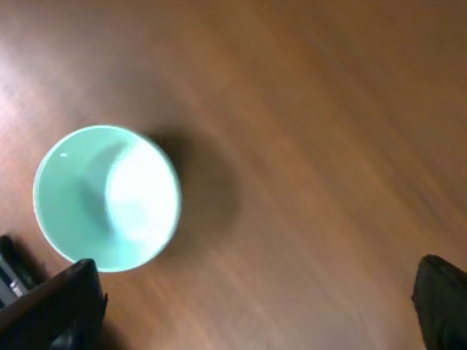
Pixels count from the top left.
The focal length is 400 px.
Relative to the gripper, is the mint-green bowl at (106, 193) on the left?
Yes.
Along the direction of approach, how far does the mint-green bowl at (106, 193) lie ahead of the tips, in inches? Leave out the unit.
9.4
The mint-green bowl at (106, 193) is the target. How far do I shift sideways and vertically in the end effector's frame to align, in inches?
left by 5.8, down by 5.4
